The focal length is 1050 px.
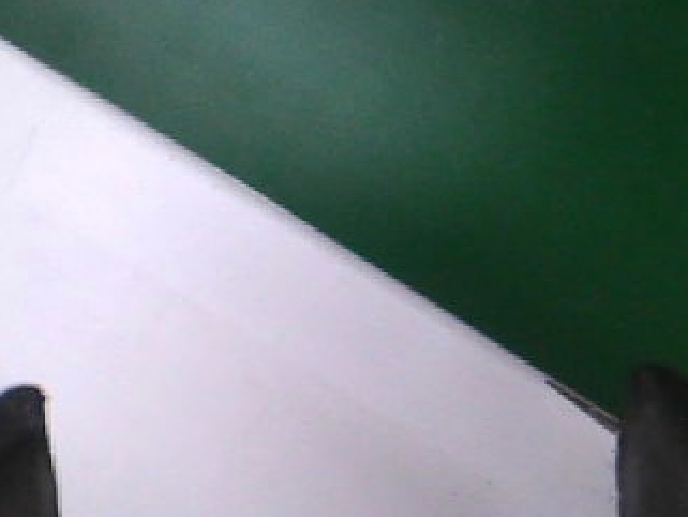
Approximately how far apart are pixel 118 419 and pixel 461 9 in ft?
0.486

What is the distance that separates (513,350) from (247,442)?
9.8 cm

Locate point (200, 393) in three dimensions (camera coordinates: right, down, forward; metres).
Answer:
(-0.039, 0.037, 0.292)

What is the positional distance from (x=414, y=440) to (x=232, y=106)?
0.388ft

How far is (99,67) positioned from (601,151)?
10.6 cm

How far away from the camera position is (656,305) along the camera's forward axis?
0.728ft

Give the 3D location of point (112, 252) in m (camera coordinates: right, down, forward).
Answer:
(-0.063, -0.002, 0.290)

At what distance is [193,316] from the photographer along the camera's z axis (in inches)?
11.44

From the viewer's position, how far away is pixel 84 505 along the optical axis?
0.292 m

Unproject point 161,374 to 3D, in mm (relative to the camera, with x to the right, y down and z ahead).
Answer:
(-50, 31, 291)

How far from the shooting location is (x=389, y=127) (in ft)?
0.718

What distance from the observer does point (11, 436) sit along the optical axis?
0.100 metres

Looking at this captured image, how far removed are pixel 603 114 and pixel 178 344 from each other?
133 millimetres

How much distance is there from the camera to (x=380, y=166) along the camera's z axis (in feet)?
0.720

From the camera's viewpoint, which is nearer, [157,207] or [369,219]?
[369,219]

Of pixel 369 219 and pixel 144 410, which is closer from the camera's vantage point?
pixel 369 219

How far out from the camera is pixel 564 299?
0.222m

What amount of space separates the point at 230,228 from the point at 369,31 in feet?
0.294

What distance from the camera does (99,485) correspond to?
0.959 feet

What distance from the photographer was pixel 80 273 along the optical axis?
29.0 centimetres

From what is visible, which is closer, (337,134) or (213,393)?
(337,134)
